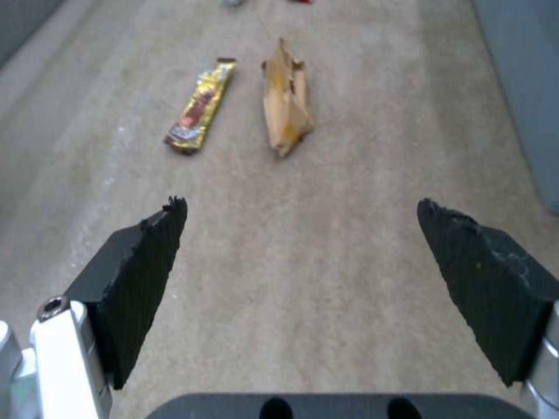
(1) In this picture, how far from the camera is the tan paper scrap seen at 285,99? Give it in mm.
Solution: About 482 millimetres.
(2) At what distance from the camera does the gold-brown wrapper seen at 201,105 appear? Give it in mm.
Solution: I'd say 591 millimetres.
(3) what is distance of the point at 295,330 to the camera
Give it in mm.
Solution: The depth is 369 millimetres.
(4) How far from the camera would you say the point at 87,229 is? Give it in mm.
Solution: Roughly 493 millimetres from the viewpoint.
